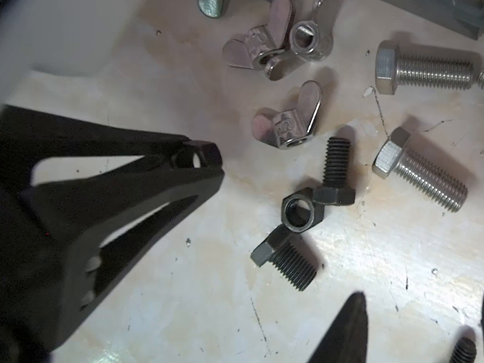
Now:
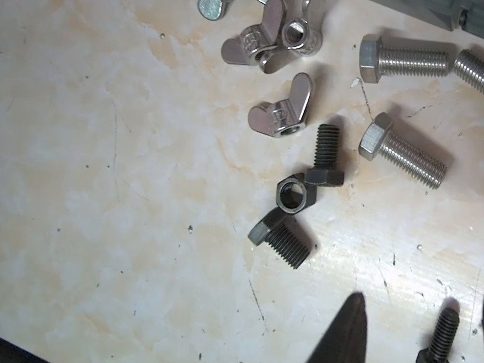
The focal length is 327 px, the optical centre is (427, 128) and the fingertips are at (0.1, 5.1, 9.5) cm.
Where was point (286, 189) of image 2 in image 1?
[292, 206]
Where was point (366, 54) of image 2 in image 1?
[384, 64]
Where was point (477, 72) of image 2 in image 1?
out of view
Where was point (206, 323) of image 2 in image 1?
[205, 342]
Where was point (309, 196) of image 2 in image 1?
[317, 214]
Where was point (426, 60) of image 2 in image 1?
[448, 71]
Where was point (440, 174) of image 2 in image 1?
[460, 197]
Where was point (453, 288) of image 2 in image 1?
[470, 316]
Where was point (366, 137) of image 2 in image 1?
[381, 155]
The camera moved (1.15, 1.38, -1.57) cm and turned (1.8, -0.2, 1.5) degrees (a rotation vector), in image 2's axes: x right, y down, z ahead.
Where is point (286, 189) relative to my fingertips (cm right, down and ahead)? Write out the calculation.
Same point in image 1: (292, 206)
Lens distortion: small
Corrected for the turn = (292, 206) rotated by (-1.8, 0.2, -1.5) degrees = (294, 220)
Shift in y = 220 - 189 = 31 px
Pixels from centre = 220 - 128 = 92 px
Depth = (focal length * move down - pixels from centre * move ahead) / shift = (327 * 1.38 - 92 * (-1.57)) / 31 = (451.26 - (-144.44)) / 31 = 595.7 / 31 = 19.2 cm
Right of the camera: about -8.3 cm
Down from the camera: about 3.3 cm
From the fingertips = (right, down, depth) - fingertips = (-8.3, 3.3, 19.2) - (0.1, 5.1, 9.5) = (-8.4, -1.8, 9.7) cm
Between the fingers? no
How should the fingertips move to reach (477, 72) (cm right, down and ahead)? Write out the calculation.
Same point in image 1: out of view, so can't triangulate
Depth by eye: about 18.2 cm
Right of the camera: about 2.8 cm
Down from the camera: about -2.9 cm
From the fingertips = (right, down, depth) - fingertips = (2.8, -2.9, 18.2) - (0.1, 5.1, 9.5) = (2.7, -8.0, 8.7) cm
Between the fingers? no
